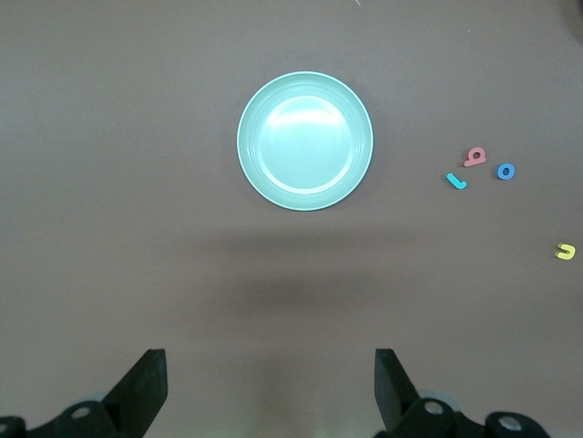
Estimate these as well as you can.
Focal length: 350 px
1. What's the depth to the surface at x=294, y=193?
approximately 0.540 m
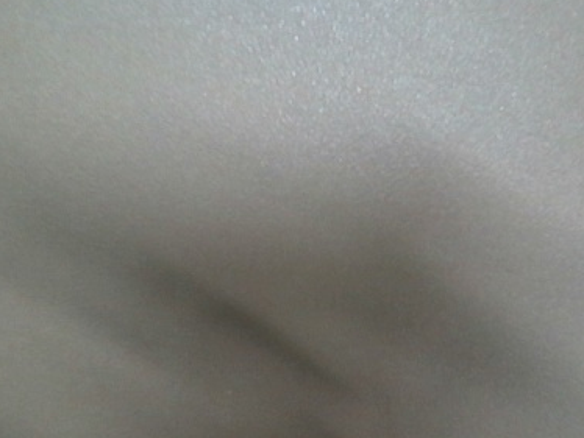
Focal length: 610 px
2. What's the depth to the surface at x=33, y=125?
approximately 0.143 m
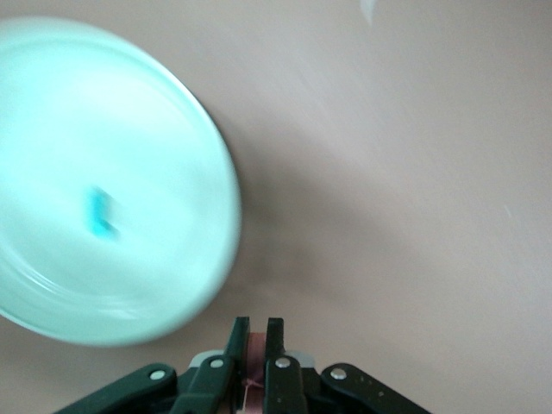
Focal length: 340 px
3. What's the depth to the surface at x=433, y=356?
approximately 0.260 m
